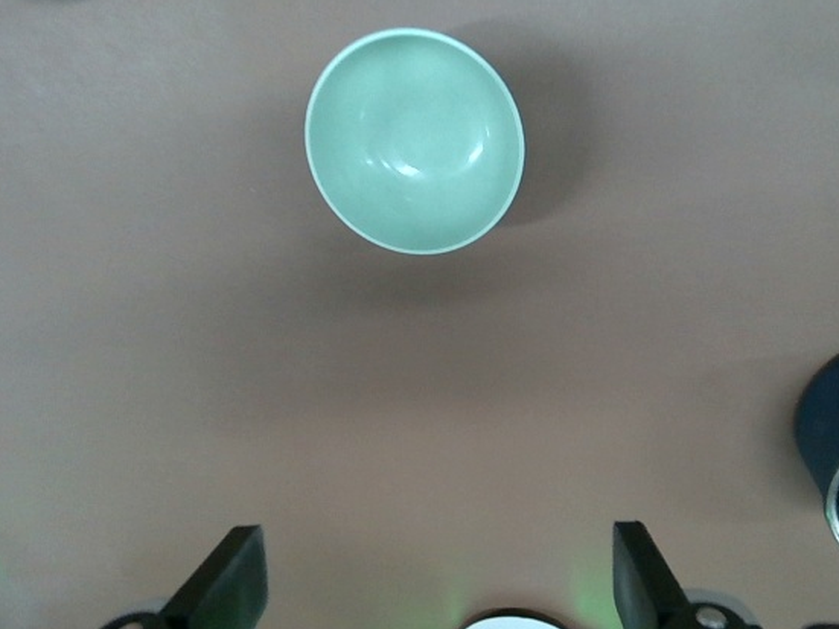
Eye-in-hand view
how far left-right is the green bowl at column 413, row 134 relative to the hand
33 millimetres to the left

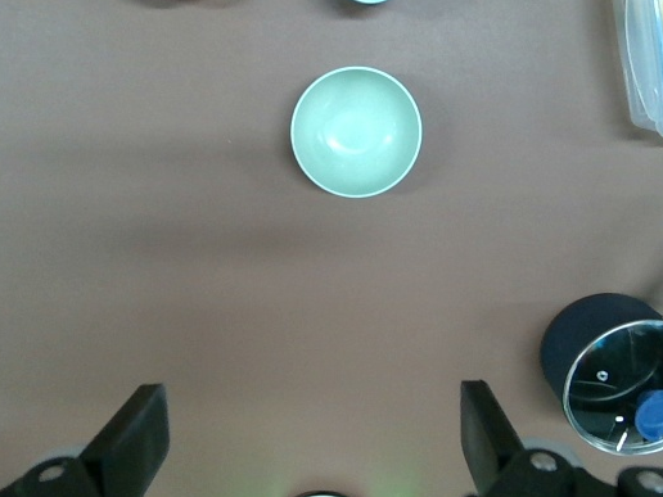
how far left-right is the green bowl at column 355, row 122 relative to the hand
22 millimetres to the right

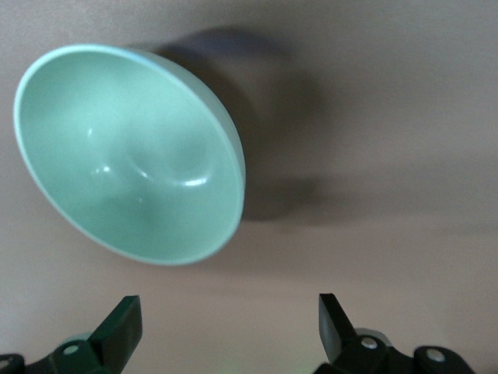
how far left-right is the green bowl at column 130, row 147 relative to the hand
76 millimetres to the left

